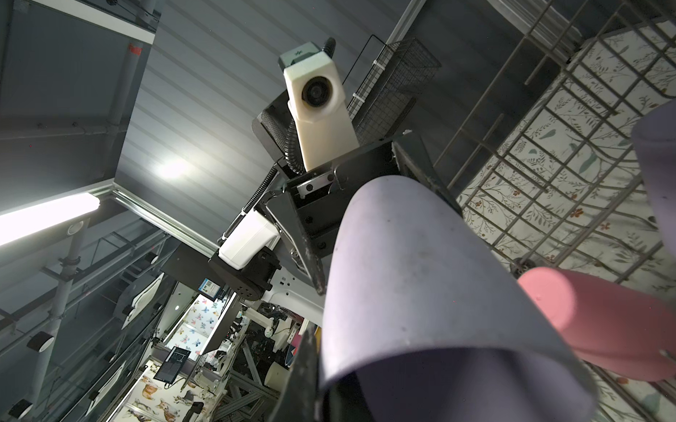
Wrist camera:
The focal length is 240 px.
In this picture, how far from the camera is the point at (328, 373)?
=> It's about 2.5 in away.
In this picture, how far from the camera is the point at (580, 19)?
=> It's about 22.4 in away.
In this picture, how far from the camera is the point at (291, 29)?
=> It's about 24.7 in away.
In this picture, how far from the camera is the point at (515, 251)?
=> It's about 17.8 in away.
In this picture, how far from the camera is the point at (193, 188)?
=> It's about 30.4 in away.
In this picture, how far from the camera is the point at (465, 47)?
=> It's about 25.4 in away.
